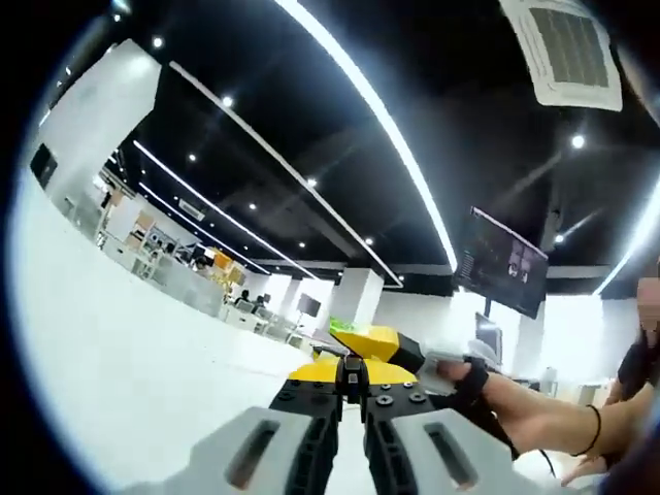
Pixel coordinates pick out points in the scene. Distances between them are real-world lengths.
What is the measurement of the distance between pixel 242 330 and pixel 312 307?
11.635 feet

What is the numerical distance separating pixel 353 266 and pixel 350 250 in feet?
2.69

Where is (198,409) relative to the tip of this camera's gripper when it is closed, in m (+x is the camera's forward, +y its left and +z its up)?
(0.020, 0.155, -0.116)

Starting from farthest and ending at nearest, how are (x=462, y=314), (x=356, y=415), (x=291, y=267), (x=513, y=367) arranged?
(x=291, y=267) > (x=462, y=314) > (x=513, y=367) > (x=356, y=415)

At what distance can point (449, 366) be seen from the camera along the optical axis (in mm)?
122

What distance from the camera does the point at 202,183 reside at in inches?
155.57

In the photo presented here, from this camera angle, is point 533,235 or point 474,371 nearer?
point 474,371

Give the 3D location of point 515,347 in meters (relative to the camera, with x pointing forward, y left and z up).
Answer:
(3.190, -3.498, -1.936)

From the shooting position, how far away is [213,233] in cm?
594.5

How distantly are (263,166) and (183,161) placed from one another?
2286 millimetres

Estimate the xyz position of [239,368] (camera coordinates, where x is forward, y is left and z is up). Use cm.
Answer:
(35.6, 21.6, -23.2)

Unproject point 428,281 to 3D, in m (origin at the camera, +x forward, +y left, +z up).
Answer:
(4.815, -1.911, -0.636)

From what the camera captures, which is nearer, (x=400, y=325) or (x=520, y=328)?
(x=520, y=328)

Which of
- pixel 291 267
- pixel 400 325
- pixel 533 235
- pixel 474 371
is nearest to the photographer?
pixel 474 371

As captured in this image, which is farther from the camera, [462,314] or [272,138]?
[462,314]

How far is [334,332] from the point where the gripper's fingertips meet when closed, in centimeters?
1.6

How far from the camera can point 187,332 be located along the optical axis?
1.266 feet

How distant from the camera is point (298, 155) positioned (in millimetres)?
2749

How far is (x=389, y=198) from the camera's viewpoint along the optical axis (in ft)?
9.91

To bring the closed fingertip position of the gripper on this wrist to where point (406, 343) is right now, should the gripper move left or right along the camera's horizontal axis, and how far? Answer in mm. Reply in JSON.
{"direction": "right", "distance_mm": 42}

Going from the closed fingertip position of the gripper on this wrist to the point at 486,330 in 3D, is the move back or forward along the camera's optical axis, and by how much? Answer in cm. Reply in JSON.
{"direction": "forward", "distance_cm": 62.8}

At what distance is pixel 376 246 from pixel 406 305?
2112 millimetres

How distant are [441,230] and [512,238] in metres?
1.89

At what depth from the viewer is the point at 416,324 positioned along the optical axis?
4989 millimetres

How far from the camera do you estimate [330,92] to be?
1.79m

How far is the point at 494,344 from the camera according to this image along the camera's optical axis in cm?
76.5

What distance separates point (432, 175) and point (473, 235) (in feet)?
6.12
